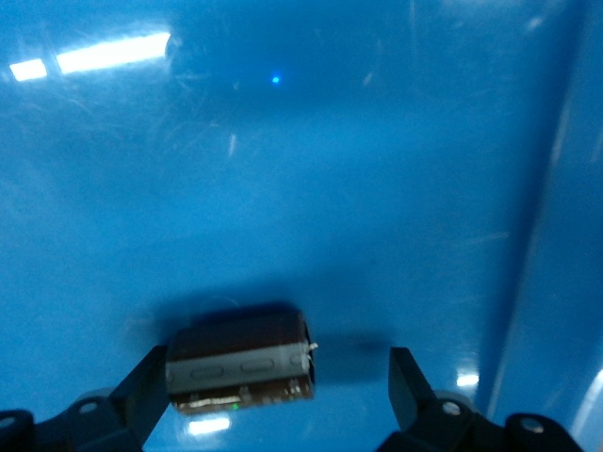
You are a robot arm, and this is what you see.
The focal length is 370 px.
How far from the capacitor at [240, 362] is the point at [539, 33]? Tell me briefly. Straight line: 13.1 cm.
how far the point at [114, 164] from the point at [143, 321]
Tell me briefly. approx 6.1 cm
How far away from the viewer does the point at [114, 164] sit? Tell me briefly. About 11.3 cm from the camera.
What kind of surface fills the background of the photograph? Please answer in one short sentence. The background is a smooth, glossy blue surface with light scratches.
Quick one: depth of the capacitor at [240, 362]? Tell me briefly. The camera is 11.7 cm from the capacitor at [240, 362].
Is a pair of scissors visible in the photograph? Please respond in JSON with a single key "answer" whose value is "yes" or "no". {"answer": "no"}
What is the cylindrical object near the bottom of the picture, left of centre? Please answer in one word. Capacitor
